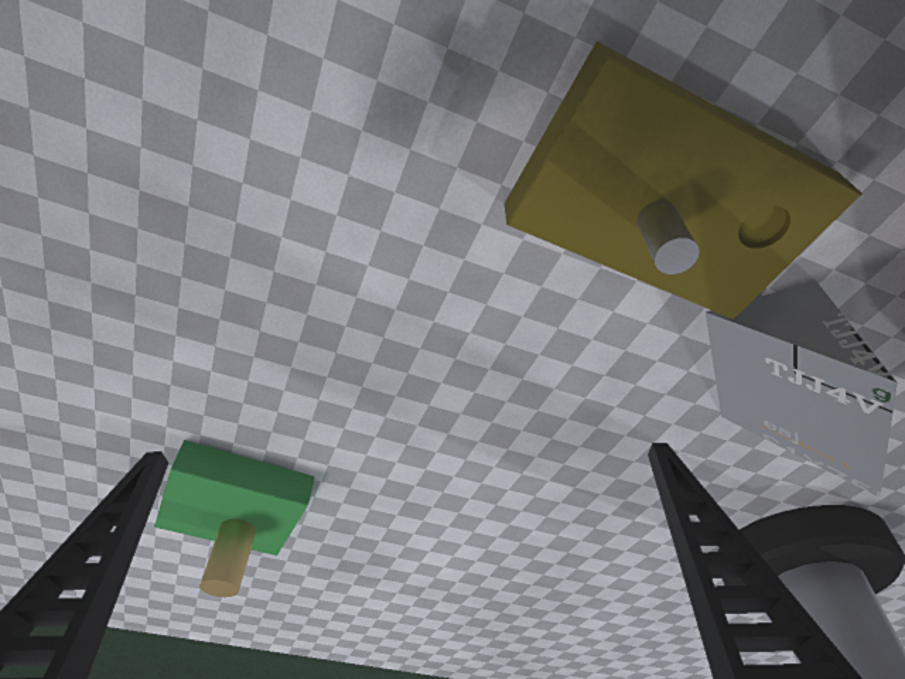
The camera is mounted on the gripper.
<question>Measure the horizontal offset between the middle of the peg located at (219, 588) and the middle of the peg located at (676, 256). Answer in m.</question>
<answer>0.24</answer>
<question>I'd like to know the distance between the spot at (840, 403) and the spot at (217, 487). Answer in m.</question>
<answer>0.25</answer>
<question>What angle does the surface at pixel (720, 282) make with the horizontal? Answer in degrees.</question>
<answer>0</answer>
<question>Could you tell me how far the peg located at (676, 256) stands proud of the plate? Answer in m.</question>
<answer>0.02</answer>
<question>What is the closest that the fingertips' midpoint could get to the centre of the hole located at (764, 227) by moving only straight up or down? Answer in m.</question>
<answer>0.10</answer>
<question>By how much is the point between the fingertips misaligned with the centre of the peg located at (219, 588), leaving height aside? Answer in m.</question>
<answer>0.18</answer>
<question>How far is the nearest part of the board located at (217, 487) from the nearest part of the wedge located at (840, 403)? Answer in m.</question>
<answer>0.19</answer>
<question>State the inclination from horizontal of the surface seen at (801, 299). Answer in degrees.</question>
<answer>90</answer>
